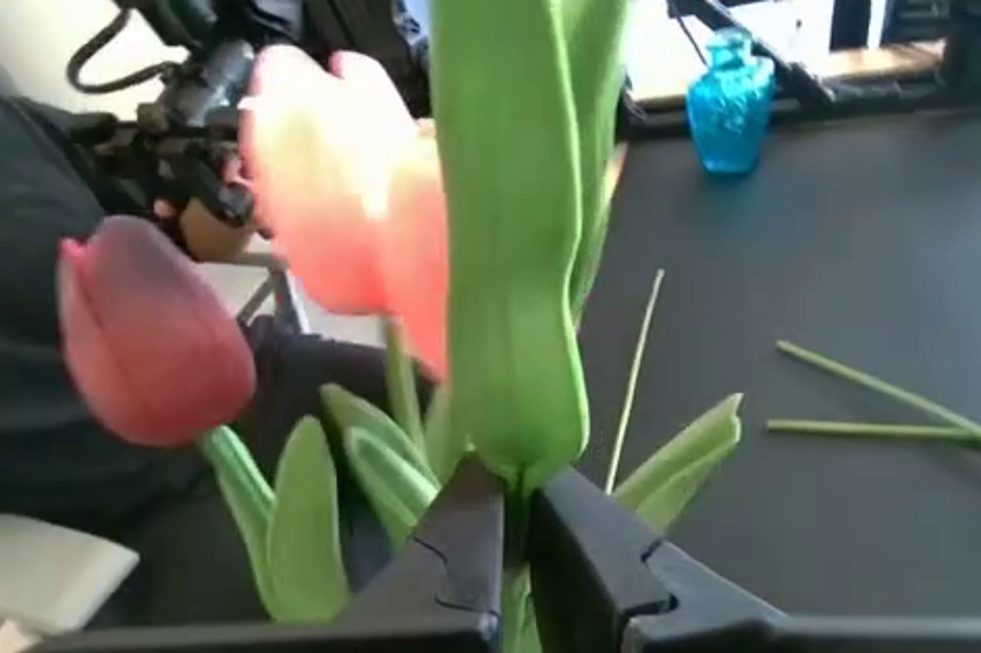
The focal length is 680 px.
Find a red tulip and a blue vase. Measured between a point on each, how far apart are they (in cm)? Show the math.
Red tulip: at (158, 358), depth ≈ 12.7 cm
Blue vase: at (728, 100), depth ≈ 64.5 cm
Difference in the image plane ≈ 40.2 cm
Depth difference = 64.5 − 12.7 = 51.8 cm
Total distance = √(difference in the image plane² + depth difference²) = √(40.2² + 51.8²) = 65.6 cm
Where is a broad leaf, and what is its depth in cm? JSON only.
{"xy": [298, 531], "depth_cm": 12.5}
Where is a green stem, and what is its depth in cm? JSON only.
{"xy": [871, 431], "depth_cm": 43.0}
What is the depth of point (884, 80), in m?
0.719
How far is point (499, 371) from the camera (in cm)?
9.6
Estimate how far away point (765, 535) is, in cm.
39.9
